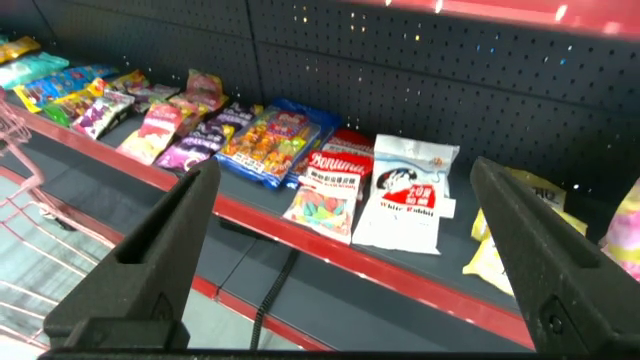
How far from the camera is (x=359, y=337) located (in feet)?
2.751

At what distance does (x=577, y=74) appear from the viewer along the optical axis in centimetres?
50.1

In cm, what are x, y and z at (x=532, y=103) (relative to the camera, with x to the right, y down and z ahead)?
(36.1, -13.0, 55.8)

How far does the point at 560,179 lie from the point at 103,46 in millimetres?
1247

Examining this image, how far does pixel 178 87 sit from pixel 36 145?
90.7 centimetres

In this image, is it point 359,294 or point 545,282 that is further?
point 359,294

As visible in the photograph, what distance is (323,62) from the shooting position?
0.689m

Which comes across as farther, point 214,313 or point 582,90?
point 214,313

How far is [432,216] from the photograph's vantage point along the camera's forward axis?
539 millimetres

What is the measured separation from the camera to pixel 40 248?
1151 millimetres

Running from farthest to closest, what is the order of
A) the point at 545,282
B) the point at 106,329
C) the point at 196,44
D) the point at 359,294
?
the point at 359,294 > the point at 196,44 > the point at 545,282 > the point at 106,329

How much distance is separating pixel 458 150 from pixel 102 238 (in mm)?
1072

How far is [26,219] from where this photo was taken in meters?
1.224

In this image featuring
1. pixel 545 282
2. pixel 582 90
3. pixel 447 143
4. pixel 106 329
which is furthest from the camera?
pixel 447 143

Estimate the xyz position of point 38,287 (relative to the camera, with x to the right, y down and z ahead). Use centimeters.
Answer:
(-91.0, 34.9, 105.5)

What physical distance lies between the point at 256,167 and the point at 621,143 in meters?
0.626

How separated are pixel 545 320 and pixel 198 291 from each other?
1.063 m

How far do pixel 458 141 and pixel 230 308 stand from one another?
0.753 m

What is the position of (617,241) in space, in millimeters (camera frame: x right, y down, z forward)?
(392, 82, 433)

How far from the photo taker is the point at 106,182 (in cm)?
122.5

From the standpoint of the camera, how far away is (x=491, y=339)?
81.8 centimetres

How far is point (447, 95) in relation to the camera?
2.018ft
